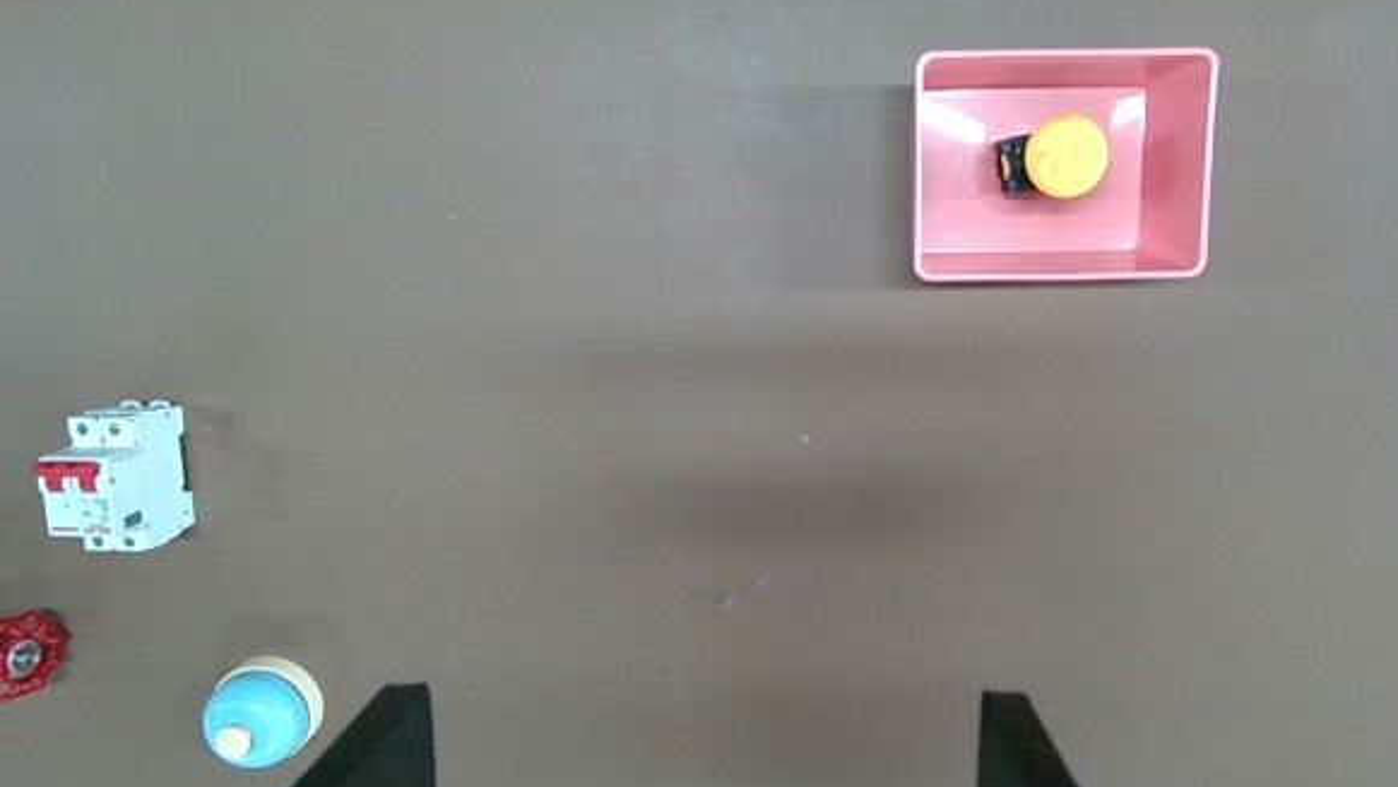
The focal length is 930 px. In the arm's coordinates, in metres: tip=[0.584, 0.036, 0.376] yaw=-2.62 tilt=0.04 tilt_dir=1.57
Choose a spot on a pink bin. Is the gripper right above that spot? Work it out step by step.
Pink bin: pixel (944, 160)
Where the gripper would land: (763, 382)
Gap right in the image ~ 0.102 m
Gap up in the image ~ 0.125 m
Image right, in the arm's axes = (cos(yaw), sin(yaw)) = (cos(-2.62), sin(-2.62)) = (-0.867, -0.498)
Image up, in the arm's axes = (-sin(yaw), cos(yaw)) = (0.498, -0.867)
Move = gap right * image right + gap up * image up = 0.102 * (-0.867, -0.498) + 0.125 * (0.498, -0.867) = (-0.026, -0.159) m
New position = tip + move = (0.584, 0.036) + (-0.026, -0.159) = (0.558, -0.123) m
Distance to move = sqrt((-0.026)**2 + (-0.159)**2) = 0.161 m
Lined up (within 0.02 m)? 0.161 >= 0.02, so no
